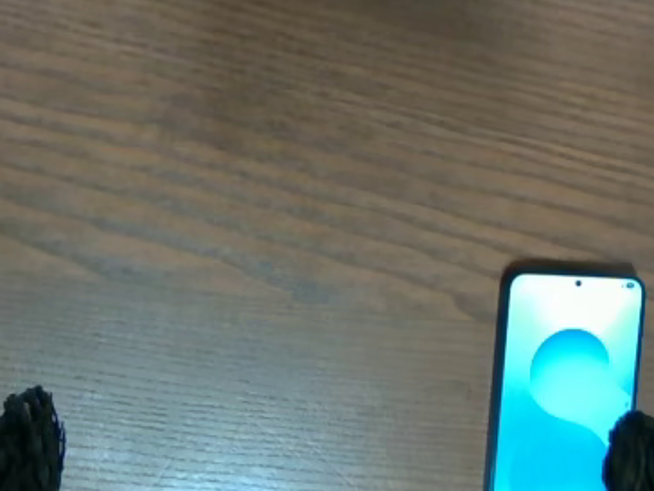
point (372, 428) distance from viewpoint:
28 centimetres
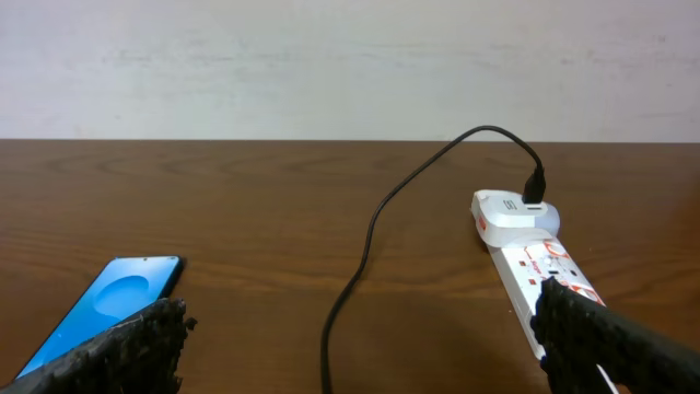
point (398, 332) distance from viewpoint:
28 centimetres
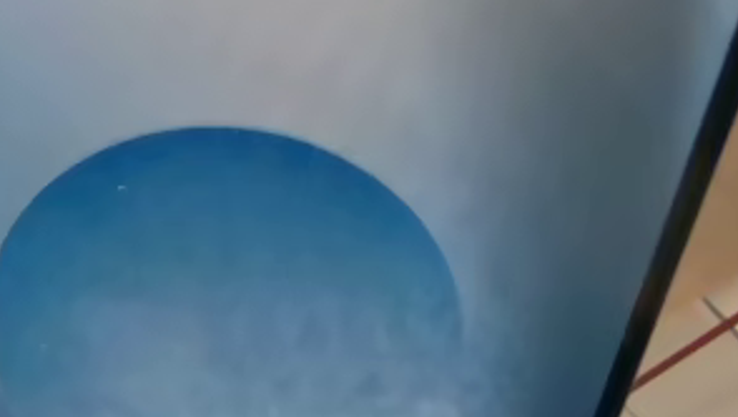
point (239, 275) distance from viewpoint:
7 centimetres
